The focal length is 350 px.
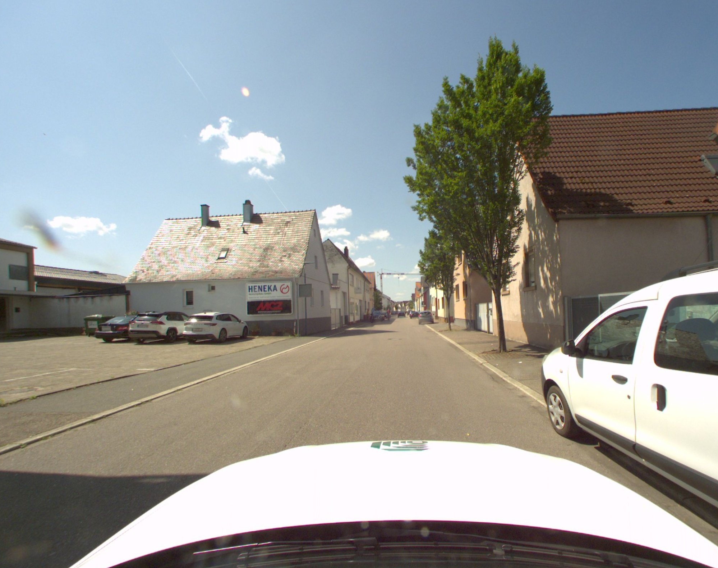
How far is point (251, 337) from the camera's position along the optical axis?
2279 cm

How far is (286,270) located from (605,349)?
22047mm

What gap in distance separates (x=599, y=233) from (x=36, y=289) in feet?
127

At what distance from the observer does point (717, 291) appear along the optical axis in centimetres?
197

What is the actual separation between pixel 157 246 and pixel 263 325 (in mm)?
11180

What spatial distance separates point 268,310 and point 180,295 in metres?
6.34

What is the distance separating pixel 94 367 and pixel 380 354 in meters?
8.78

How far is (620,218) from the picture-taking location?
10104mm

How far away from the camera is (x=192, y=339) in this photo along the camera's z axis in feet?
60.7

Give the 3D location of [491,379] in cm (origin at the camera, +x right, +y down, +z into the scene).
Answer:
(290, 205, 717)

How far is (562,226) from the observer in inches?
405

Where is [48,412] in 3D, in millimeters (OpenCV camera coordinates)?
(-5066, 2112, 6182)

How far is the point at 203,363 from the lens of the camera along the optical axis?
38.2 feet

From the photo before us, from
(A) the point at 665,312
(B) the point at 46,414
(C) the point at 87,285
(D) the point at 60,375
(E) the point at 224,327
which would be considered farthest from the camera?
(C) the point at 87,285

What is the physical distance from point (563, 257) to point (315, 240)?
20.3m

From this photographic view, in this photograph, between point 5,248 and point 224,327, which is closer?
point 224,327

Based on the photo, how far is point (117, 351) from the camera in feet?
51.4

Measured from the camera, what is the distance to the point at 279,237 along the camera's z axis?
26558 mm

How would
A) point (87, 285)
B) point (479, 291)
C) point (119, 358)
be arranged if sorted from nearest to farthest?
point (119, 358) → point (479, 291) → point (87, 285)

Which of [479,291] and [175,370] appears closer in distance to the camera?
[175,370]

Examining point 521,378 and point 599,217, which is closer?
point 521,378

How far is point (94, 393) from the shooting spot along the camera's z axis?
752cm

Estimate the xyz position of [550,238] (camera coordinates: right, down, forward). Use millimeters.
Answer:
(6254, -1452, 10850)
